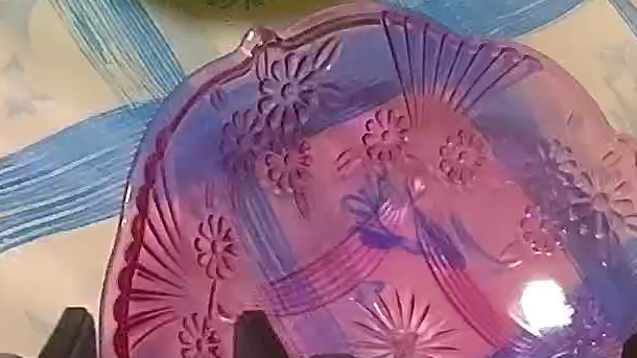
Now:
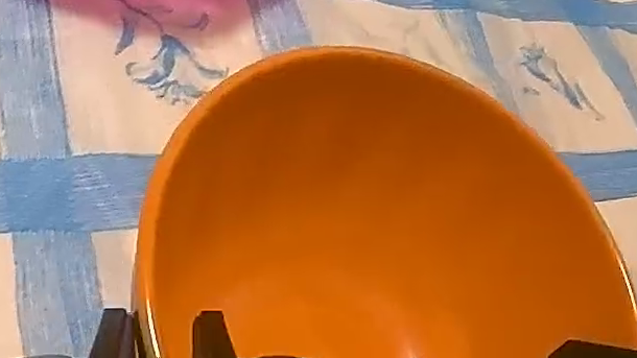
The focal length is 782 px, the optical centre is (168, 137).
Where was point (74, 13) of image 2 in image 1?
out of view
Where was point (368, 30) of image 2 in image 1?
[44, 322]
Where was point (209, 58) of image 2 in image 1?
out of view
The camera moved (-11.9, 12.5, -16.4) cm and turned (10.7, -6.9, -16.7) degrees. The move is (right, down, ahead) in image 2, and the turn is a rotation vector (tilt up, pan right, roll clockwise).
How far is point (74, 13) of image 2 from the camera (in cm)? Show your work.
In image 1: out of view, so can't triangulate
Estimated depth ~ 30.9 cm
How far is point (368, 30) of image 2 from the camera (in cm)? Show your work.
In image 1: (44, 322)
Lens distortion: small
Corrected for the turn = (44, 322) rotated by (-10.7, 6.9, 16.7) degrees = (62, 446)
Disparity in y = 446 - 30 = 416 px
Pixels from centre = 446 - 137 = 309 px
Depth = (focal length * move down - pixels from centre * move ahead) / disparity = (782 * 12.5 - 309 * (-16.4)) / 416 = (9775 - (-5067.6)) / 416 = 14842.6 / 416 = 35.7 cm
